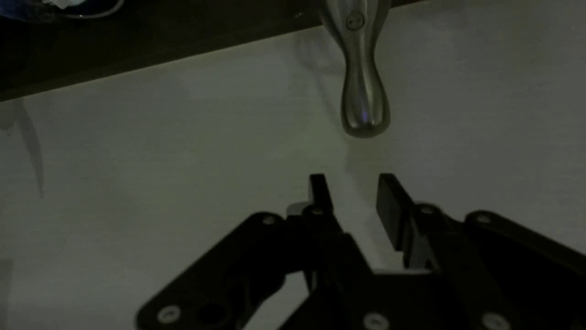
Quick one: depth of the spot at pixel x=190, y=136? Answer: 37.3 centimeters
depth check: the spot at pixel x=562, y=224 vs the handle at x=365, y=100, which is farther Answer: the spot at pixel x=562, y=224
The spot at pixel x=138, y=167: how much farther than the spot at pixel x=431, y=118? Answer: 8.2 centimeters
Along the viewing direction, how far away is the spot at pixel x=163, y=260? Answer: 36.8 centimeters
